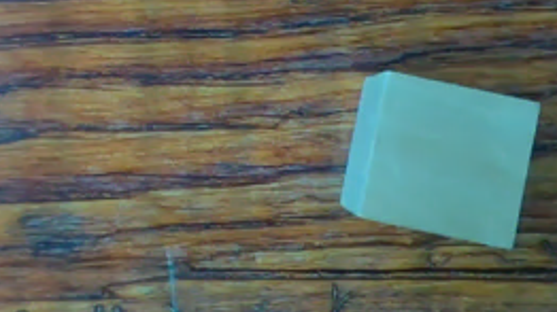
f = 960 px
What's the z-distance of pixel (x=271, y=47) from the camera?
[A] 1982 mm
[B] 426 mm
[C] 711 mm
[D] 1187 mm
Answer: [B] 426 mm
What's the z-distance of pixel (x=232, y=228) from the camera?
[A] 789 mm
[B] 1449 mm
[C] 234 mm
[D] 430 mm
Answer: [D] 430 mm
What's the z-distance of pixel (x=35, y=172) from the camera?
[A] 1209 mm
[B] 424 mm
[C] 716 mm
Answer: [B] 424 mm
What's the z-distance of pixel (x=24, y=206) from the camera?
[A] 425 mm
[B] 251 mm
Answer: [A] 425 mm
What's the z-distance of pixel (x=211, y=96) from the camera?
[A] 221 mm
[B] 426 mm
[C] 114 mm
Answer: [B] 426 mm
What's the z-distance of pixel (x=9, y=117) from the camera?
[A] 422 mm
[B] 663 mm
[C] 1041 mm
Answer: [A] 422 mm
